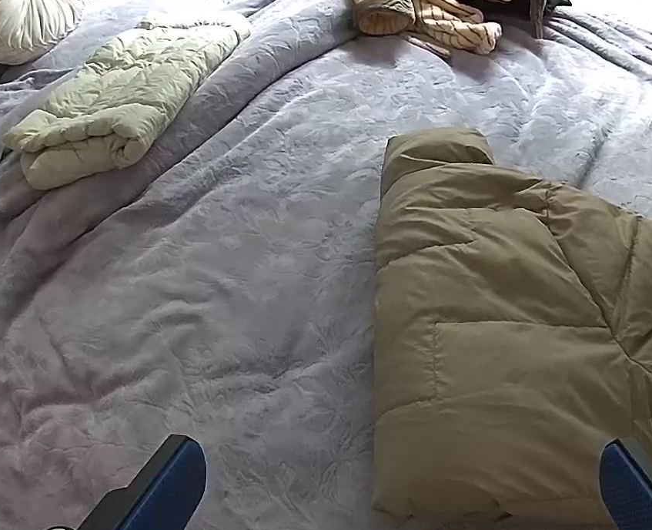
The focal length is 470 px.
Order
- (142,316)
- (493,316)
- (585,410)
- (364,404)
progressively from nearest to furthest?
(585,410)
(493,316)
(364,404)
(142,316)

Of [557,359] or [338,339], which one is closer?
[557,359]

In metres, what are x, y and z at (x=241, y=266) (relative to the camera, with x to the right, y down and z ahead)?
(-0.096, 0.001, 0.541)

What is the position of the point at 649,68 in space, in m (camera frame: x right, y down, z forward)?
(0.619, -0.413, 0.737)

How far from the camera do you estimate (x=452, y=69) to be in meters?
0.757

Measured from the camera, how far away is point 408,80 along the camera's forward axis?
749mm

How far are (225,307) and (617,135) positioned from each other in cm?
60.8

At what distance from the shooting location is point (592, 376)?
0.288 meters

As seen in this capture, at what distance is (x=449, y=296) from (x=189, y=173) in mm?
441

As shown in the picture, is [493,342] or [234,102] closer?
[493,342]

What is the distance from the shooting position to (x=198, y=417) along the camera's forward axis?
0.427 m

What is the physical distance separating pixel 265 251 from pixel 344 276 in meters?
0.102

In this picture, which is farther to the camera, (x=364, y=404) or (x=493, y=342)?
(x=364, y=404)

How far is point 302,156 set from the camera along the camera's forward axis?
65.2 centimetres

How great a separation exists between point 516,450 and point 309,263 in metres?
0.317

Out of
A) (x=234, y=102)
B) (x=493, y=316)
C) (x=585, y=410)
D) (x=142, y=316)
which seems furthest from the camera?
(x=234, y=102)

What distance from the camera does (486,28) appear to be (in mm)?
746

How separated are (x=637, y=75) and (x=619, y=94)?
4.38 inches

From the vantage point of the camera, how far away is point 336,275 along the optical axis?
0.512m

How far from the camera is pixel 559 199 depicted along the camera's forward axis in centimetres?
38.3

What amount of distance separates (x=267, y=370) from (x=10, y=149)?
58.4 centimetres

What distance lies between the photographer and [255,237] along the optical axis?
1.858ft

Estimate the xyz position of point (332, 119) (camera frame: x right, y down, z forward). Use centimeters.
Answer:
(0.6, -21.9, 70.1)
